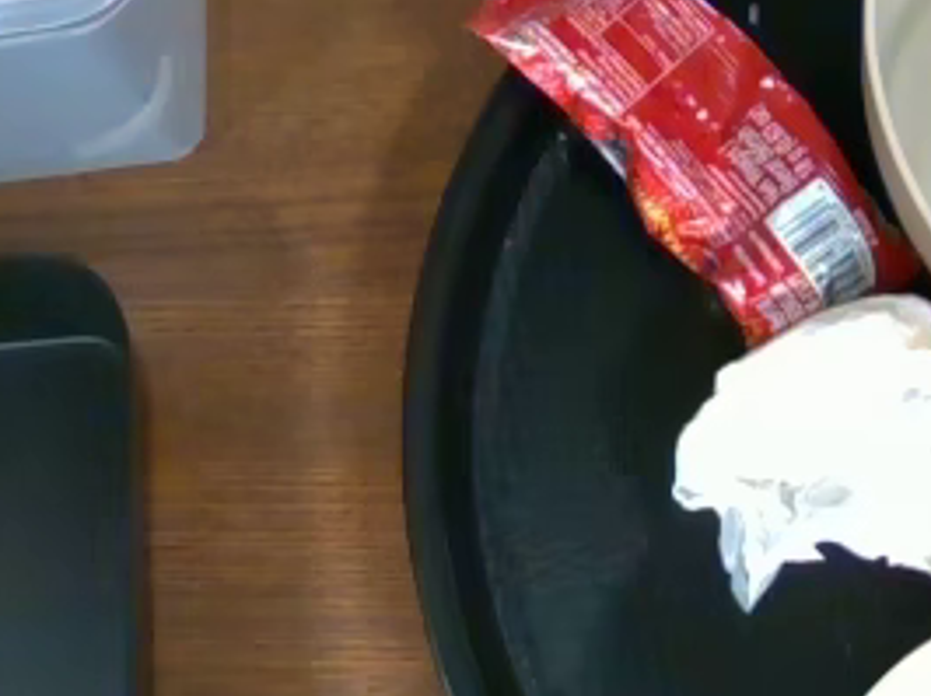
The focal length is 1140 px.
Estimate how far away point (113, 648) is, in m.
0.275
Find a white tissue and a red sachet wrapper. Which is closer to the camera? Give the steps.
White tissue: pixel (855, 442), depth ≈ 24.7 cm
Red sachet wrapper: pixel (659, 78), depth ≈ 27.6 cm
Comparison: 24.7 < 27.6
Closer: white tissue
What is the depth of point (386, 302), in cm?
30.0
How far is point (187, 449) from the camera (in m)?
0.292
